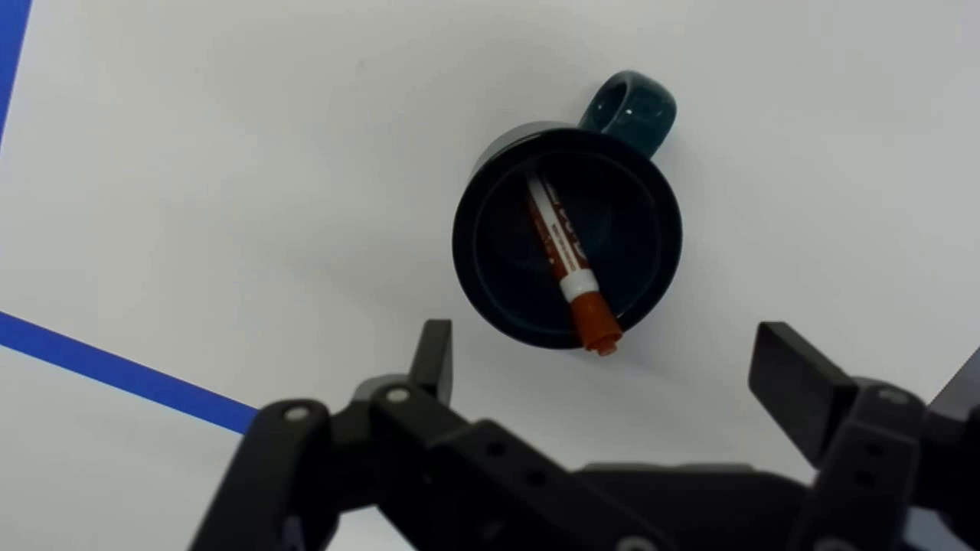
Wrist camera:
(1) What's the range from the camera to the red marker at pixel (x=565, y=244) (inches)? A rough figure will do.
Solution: 11 in from the camera.
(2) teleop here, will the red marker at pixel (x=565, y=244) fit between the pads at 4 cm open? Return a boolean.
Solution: true
